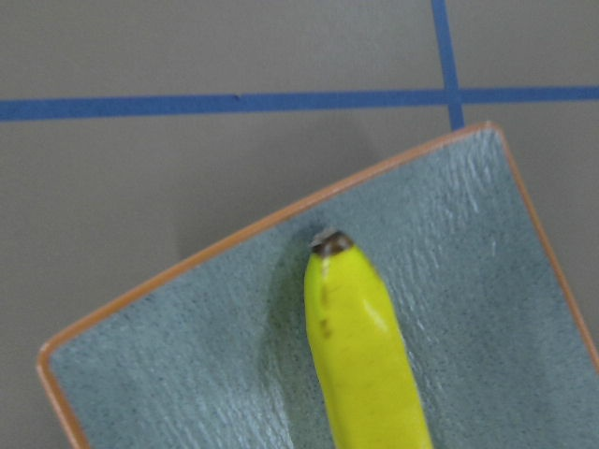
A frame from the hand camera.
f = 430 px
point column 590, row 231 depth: 12 inches
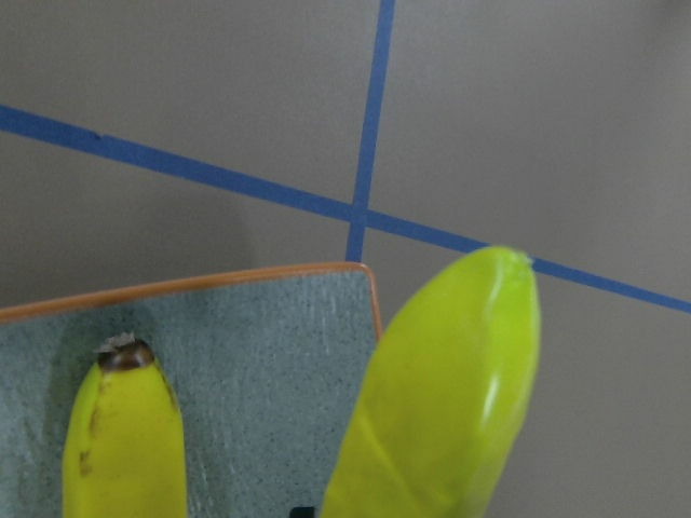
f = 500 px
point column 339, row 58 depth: 11 inches
